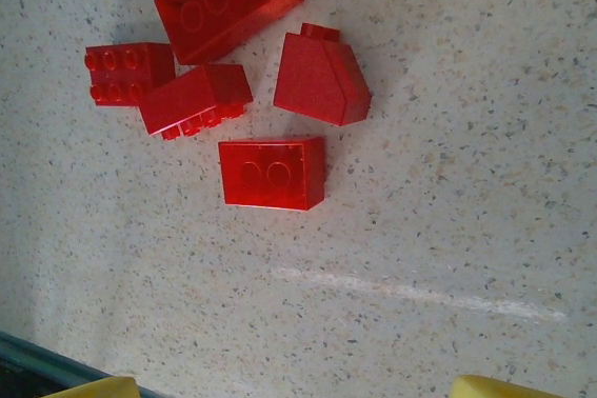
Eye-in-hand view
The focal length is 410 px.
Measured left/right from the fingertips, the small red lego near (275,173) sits 0.7 centimeters left.
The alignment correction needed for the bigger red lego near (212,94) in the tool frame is 3.6 centimeters left and 5.0 centimeters up.
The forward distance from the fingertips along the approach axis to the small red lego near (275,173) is 12.1 centimeters.
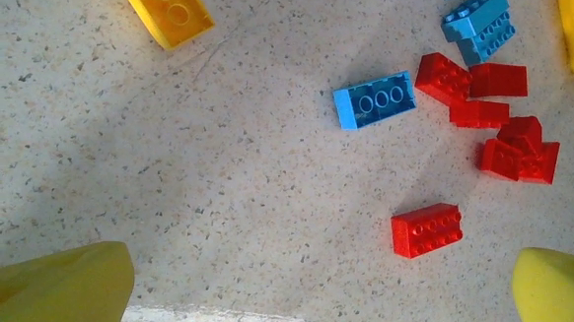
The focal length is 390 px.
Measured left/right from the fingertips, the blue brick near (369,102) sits 3.6 centimeters right.
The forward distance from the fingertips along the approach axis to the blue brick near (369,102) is 20.1 centimeters.
